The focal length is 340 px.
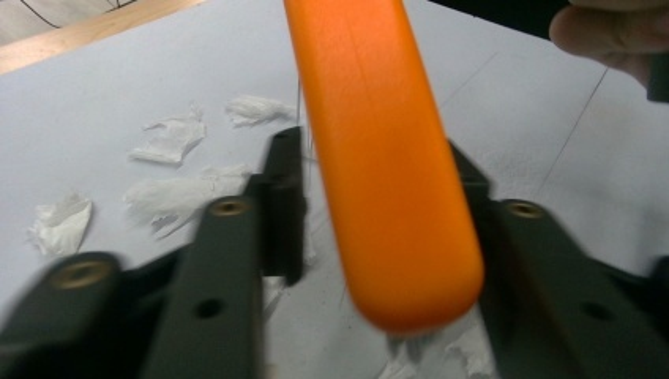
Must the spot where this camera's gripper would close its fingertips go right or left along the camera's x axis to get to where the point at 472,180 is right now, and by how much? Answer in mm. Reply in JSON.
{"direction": "right", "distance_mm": 30}

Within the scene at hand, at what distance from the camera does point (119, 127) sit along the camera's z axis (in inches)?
9.76

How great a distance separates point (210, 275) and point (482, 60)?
0.342 metres

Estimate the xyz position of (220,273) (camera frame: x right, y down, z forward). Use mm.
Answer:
(-21, 15, 61)

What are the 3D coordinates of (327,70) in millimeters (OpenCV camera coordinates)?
(-2, -28, 80)

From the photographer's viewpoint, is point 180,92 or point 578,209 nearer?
point 578,209

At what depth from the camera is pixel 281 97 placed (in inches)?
10.95

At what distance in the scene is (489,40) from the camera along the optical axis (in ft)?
1.170

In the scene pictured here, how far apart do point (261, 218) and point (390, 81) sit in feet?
0.145

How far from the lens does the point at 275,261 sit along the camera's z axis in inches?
3.44

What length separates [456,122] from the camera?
10.53 inches

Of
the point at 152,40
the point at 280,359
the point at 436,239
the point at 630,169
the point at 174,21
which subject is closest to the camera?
the point at 436,239

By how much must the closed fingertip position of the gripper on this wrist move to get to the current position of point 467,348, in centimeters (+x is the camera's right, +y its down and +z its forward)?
(5.8, 7.9, 5.3)

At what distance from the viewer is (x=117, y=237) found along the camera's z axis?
0.191m

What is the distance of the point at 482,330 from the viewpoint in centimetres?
16.5

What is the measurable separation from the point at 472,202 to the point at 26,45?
18.31 inches

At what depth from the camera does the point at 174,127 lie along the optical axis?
250 mm

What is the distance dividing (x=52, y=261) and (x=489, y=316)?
0.211 meters

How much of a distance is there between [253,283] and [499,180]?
0.695ft

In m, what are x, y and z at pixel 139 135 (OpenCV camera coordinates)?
(-0.139, -0.039, 0.243)

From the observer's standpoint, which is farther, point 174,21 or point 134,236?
point 174,21

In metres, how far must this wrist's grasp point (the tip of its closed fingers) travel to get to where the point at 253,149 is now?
0.147

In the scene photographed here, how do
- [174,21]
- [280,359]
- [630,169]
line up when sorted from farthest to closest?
[174,21] → [630,169] → [280,359]

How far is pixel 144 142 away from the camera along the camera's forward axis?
0.238 metres

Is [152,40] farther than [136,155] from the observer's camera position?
Yes

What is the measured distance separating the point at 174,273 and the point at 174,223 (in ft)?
0.437

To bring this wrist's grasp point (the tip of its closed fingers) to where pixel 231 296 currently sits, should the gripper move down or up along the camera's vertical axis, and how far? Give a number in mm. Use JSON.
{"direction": "down", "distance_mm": 22}
